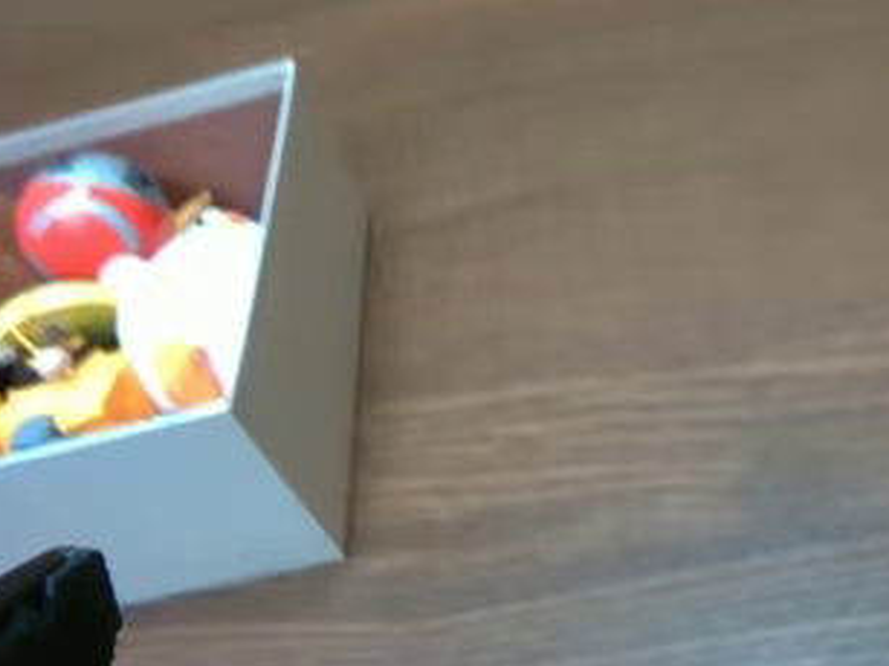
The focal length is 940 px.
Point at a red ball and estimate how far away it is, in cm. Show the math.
Pixel: (97, 204)
Edge pixels: (68, 161), (109, 260)
Size in the image = sqrt((109 - 68)^2 + (260 - 161)^2) = 107 px
Actual size ≈ 4.4 cm
Depth = focal length * actual size / size in the image = 940 * 4.4 / 107 = 38.7 cm
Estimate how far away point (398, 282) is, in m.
0.429
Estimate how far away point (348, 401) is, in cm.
37.1
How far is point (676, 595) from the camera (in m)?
0.293
